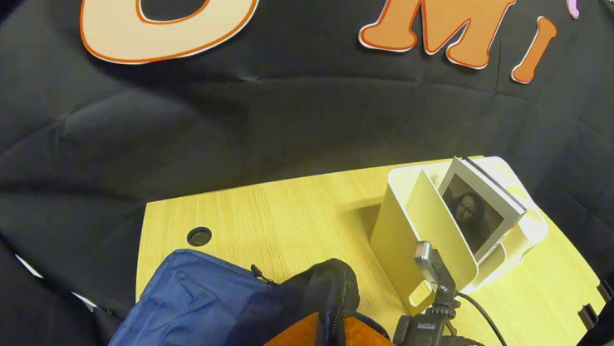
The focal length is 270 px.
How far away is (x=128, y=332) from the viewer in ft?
0.829

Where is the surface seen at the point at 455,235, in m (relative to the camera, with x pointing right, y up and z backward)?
(0.268, -0.120, -0.412)

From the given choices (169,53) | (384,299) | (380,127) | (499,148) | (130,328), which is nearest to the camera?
(130,328)

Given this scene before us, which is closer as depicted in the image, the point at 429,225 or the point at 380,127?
the point at 429,225

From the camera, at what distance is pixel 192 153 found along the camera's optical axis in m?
0.538

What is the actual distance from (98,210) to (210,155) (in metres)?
0.331

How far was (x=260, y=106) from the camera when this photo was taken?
0.494 metres

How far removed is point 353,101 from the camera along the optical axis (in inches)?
21.24

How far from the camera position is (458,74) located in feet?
1.756

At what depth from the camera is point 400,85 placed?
0.528m

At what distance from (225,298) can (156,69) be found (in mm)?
427

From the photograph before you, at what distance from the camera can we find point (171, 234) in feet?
1.852

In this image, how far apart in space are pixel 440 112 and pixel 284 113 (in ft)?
1.385

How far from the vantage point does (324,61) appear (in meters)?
0.440

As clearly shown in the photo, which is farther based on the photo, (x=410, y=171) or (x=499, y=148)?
(x=499, y=148)

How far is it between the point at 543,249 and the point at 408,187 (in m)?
0.536

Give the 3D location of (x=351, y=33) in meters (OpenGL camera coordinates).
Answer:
(0.071, 0.277, -0.398)

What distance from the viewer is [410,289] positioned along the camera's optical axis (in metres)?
0.413

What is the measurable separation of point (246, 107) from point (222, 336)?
44.2cm

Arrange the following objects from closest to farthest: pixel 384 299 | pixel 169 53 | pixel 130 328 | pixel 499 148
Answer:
pixel 130 328 → pixel 169 53 → pixel 384 299 → pixel 499 148

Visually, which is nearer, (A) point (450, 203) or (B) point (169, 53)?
(B) point (169, 53)

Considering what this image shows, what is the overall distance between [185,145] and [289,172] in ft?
0.904

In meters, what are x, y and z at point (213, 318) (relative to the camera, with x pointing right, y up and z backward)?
(-0.142, -0.234, -0.316)
